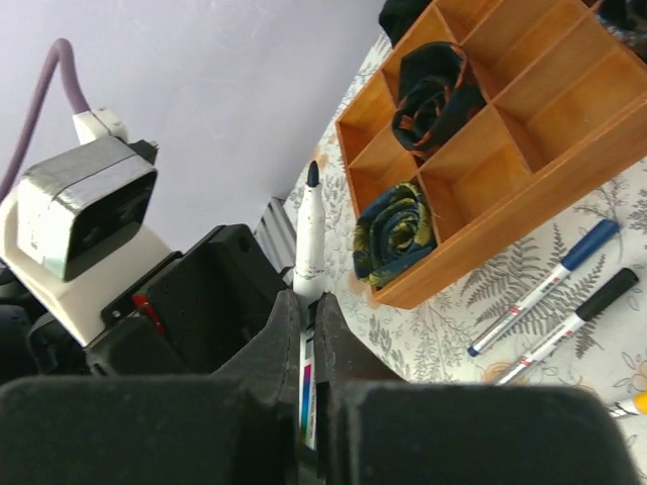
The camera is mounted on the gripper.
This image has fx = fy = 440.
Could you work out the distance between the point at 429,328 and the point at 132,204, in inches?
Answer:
~12.1 in
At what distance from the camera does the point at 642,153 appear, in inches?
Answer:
~11.4 in
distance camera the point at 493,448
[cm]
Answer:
~3.1 cm
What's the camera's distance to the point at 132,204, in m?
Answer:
~0.167 m
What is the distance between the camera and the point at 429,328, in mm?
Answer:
~404 mm
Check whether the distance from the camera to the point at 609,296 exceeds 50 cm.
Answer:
no
